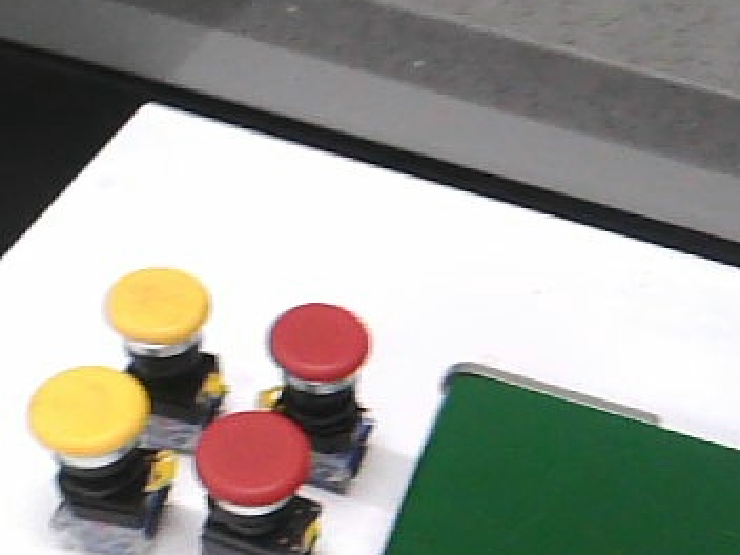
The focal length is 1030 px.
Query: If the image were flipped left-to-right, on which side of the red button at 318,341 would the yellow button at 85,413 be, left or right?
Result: right
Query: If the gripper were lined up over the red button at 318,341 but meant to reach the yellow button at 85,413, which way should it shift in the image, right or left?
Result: left
